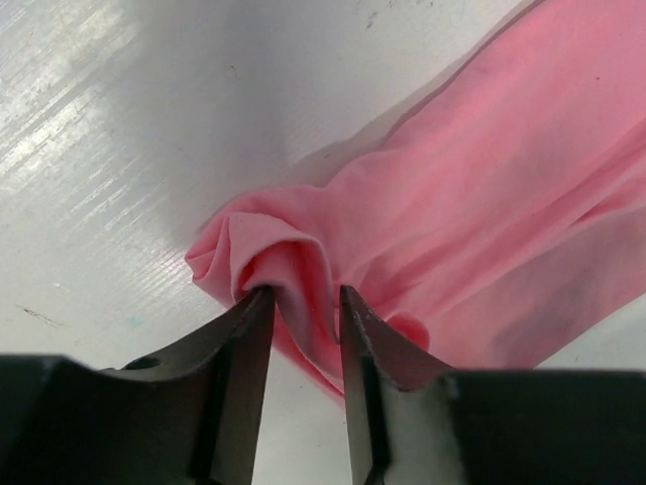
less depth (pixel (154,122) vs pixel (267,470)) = pixel (154,122)
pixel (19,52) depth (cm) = 11
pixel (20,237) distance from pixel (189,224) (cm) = 6
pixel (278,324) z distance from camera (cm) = 16
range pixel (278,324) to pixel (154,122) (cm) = 9
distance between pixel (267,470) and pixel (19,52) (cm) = 24
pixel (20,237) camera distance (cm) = 14
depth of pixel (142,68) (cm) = 12
